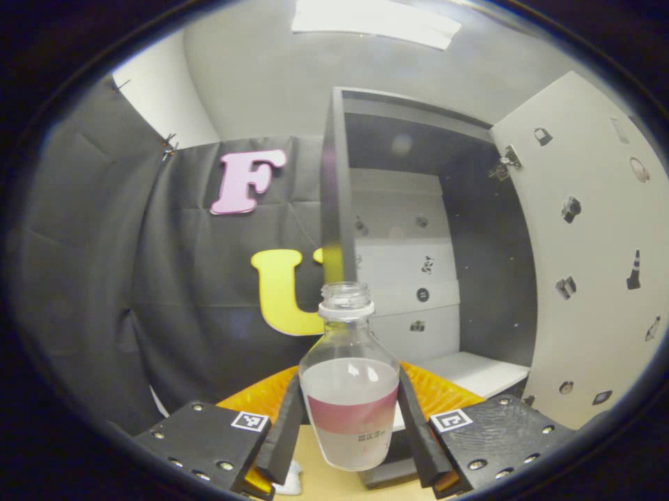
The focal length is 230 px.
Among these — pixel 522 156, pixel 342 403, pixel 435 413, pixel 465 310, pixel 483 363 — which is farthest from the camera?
pixel 465 310

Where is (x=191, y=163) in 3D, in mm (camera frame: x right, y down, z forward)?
(-636, -433, 767)

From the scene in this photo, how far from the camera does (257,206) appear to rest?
0.747m

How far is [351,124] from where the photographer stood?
1.212 ft

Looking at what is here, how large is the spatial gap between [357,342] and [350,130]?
441mm

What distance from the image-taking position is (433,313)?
21.01 inches

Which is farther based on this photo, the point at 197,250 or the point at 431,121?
the point at 197,250

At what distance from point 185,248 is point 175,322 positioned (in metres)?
0.298

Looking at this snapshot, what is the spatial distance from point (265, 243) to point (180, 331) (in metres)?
0.472

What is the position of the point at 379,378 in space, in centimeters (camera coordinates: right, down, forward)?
(2.3, 7.9, 10.0)

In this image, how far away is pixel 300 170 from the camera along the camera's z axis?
80.9cm

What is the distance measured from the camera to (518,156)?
0.957 feet

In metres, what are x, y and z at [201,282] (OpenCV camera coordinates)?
(-0.450, 0.119, 0.646)

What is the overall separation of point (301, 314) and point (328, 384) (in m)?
0.580

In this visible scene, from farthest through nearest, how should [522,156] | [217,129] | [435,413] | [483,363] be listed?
1. [217,129]
2. [483,363]
3. [522,156]
4. [435,413]

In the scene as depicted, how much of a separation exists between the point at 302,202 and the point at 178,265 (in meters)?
0.518

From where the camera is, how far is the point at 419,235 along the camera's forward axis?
584 millimetres

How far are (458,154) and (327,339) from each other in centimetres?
58.0

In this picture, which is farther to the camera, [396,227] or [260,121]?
[260,121]

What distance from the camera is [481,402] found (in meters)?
0.062

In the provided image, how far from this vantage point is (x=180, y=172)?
0.750 m

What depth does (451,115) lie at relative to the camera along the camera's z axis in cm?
35.1

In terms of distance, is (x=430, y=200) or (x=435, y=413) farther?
(x=430, y=200)
